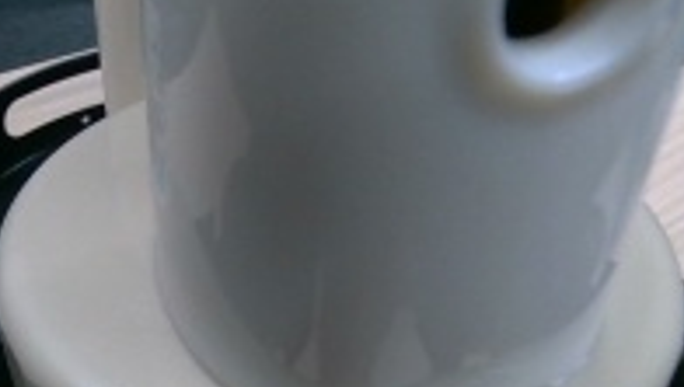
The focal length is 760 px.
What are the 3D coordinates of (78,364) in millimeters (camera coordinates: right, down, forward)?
(-23, 15, 63)

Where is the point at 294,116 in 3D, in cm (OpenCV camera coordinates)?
(-0.3, -0.5, 4.9)

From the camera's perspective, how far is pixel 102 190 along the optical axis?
8.1cm

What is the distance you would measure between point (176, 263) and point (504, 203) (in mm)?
27

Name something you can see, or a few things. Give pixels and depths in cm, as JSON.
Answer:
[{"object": "lamp", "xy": [336, 346], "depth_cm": 5.7}]

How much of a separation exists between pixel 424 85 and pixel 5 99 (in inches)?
12.82

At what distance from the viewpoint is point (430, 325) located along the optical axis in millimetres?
57

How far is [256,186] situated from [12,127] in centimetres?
35.1

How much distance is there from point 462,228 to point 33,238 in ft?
0.147

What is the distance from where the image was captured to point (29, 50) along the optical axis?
176.7cm

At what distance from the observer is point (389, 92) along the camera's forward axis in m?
0.048

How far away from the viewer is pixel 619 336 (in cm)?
7.3

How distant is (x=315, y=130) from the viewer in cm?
4.9

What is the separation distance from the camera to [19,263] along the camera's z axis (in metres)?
0.071

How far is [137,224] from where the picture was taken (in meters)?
0.077
